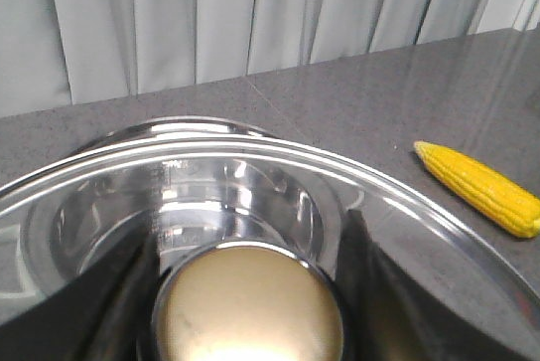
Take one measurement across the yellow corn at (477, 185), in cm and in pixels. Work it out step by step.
Actual span ≈ 4.6 cm
Edge pixels: (468, 201), (489, 168)
Span in pixels = √((489 − 468)² + (201 − 168)²) = 39 px
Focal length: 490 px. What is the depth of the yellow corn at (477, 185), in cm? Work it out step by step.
Distance from the camera = focal length × actual span / span in pixels = 490 × 4.6 / 39 = 57.8 cm
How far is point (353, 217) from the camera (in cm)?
12.3
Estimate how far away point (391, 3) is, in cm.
88.2
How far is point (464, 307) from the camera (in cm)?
39.2
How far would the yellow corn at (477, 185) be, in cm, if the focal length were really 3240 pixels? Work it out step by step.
Distance from the camera = focal length × actual span / span in pixels = 3240 × 4.6 / 39 = 382.2 cm
